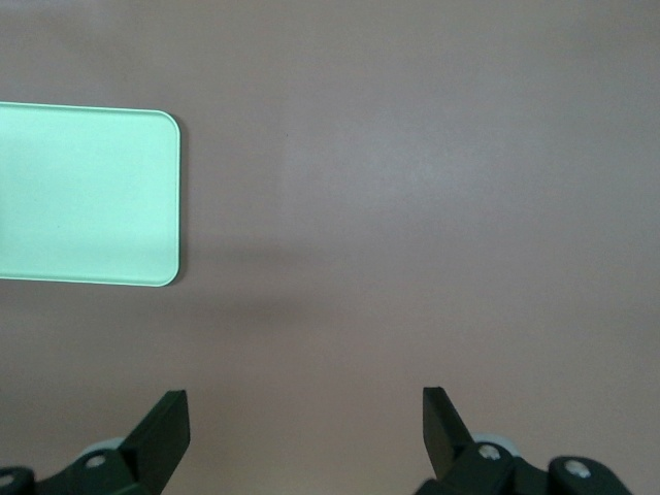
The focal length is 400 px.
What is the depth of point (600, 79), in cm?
58.5
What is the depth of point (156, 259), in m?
0.617
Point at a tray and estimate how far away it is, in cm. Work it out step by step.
Position in the image: (90, 174)
Edges: (85, 282), (92, 107)
Size in the image = √((92 - 85)² + (282 - 107)²) = 175 px
Physical size ≈ 26.6 cm
Depth = focal length × physical size / size in the image = 400 × 26.6 / 175 = 60.8 cm
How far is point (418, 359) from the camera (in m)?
0.639
